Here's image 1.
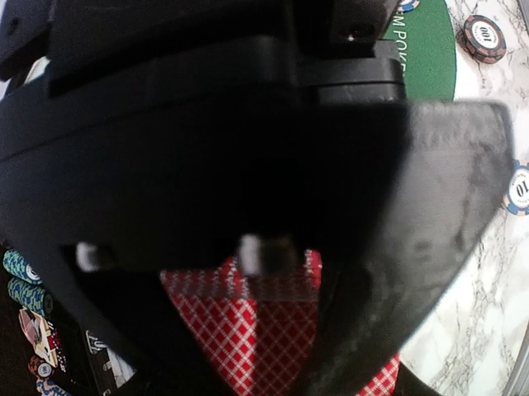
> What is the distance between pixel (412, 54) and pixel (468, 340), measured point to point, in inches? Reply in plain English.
roughly 10 inches
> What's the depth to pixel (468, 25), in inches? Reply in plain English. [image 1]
It's 6 inches away.
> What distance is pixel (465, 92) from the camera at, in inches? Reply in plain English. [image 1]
Its depth is about 7 inches.
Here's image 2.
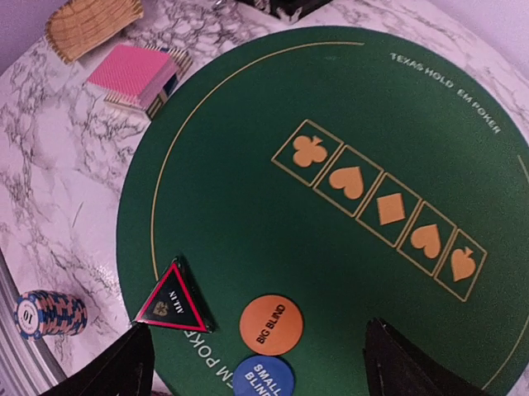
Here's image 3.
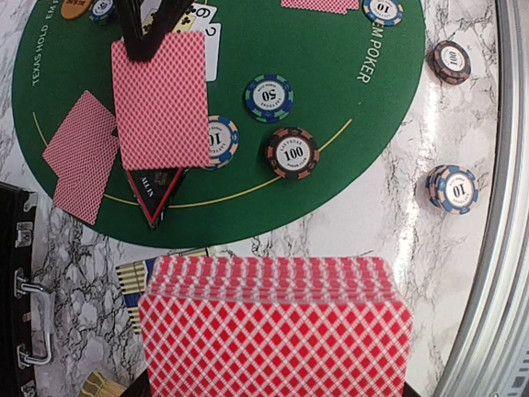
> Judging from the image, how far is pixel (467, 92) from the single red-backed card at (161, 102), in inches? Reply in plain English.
Somewhere around 11 inches.
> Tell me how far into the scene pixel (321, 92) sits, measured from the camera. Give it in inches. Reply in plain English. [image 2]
11 inches or so.
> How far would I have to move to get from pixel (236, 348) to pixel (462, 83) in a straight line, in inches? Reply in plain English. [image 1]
Somewhere around 9 inches.
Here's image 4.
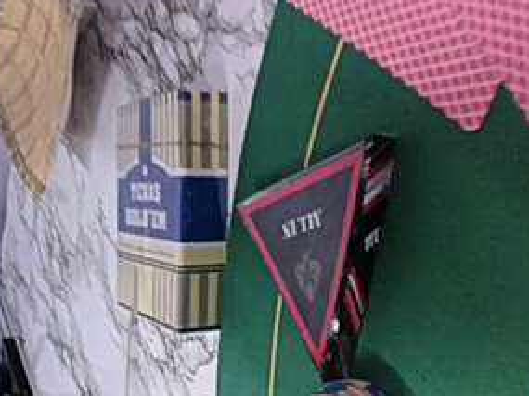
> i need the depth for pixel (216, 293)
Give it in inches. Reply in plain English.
Estimated at 9 inches.
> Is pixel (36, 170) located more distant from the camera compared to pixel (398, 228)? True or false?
true
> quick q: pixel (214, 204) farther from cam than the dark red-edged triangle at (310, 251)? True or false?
true
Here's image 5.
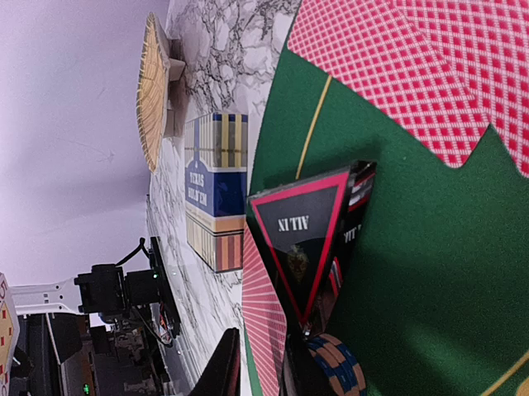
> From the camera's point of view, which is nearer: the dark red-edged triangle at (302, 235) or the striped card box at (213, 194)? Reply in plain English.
That would be the dark red-edged triangle.
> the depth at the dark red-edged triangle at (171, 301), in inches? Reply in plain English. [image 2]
8 inches.
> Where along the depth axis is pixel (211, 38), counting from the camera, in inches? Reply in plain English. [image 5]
Its depth is about 8 inches.
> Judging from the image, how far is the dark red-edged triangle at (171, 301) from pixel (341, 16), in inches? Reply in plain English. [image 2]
Around 15 inches.
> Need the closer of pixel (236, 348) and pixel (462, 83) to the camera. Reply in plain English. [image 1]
Looks like pixel (236, 348).
